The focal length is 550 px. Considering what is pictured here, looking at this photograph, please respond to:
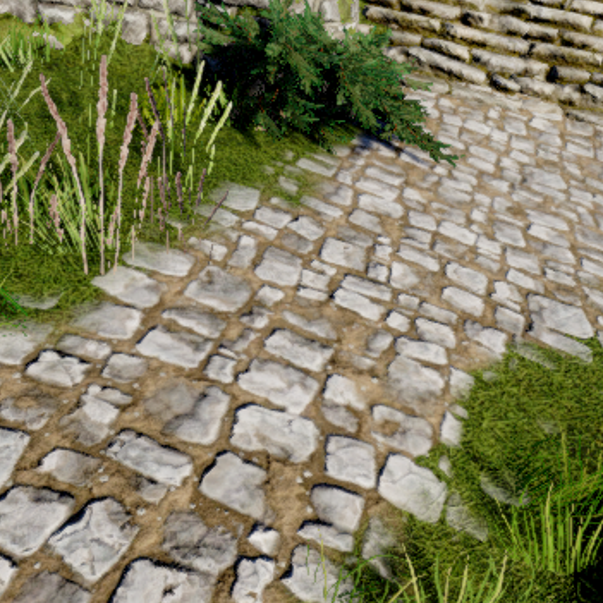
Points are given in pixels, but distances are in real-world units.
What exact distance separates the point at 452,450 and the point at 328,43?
3.90m

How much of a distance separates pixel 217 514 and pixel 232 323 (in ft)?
4.10

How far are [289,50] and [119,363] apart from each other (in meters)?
3.31

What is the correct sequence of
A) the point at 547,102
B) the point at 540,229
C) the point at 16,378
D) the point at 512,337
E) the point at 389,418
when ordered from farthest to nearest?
the point at 547,102
the point at 540,229
the point at 512,337
the point at 389,418
the point at 16,378

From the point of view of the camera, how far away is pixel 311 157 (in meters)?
5.35

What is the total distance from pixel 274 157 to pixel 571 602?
412cm

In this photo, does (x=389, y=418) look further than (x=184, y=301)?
No

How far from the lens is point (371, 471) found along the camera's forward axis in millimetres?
2671

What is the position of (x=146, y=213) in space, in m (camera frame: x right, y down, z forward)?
(-1.11, -0.64, 4.01)

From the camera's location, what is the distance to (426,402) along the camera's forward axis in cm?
314

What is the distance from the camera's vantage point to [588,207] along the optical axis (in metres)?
5.94

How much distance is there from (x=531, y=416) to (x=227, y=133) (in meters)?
3.77

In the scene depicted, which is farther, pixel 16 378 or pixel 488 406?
pixel 488 406

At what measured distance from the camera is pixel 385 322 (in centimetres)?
363

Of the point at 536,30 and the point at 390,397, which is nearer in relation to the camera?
the point at 390,397

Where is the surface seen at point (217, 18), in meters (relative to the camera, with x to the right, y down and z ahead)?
(-0.80, -2.74, 5.30)

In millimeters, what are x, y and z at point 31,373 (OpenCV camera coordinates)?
(-1309, 350, 2739)

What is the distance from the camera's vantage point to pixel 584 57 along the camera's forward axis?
25.5 feet

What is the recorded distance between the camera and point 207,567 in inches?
83.6

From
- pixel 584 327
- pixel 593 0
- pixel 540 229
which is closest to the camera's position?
pixel 584 327

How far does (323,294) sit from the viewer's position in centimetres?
372

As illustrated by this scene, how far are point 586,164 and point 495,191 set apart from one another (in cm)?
191

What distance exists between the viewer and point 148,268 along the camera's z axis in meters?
3.54
